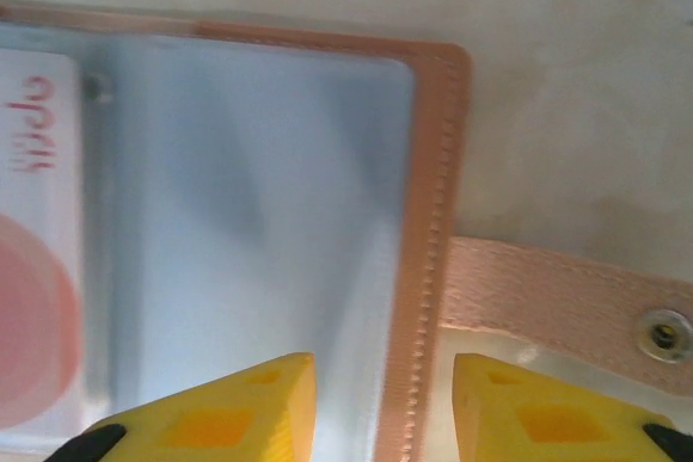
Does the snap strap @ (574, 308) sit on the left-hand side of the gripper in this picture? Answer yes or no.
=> No.
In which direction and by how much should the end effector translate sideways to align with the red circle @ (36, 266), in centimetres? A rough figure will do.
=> Left 8 centimetres.
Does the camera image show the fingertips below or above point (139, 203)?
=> Below.
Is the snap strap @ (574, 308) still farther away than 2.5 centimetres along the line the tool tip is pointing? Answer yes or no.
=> No.
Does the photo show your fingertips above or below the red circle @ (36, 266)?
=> Below.
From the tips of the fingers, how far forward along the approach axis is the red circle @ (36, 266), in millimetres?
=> 16 millimetres.
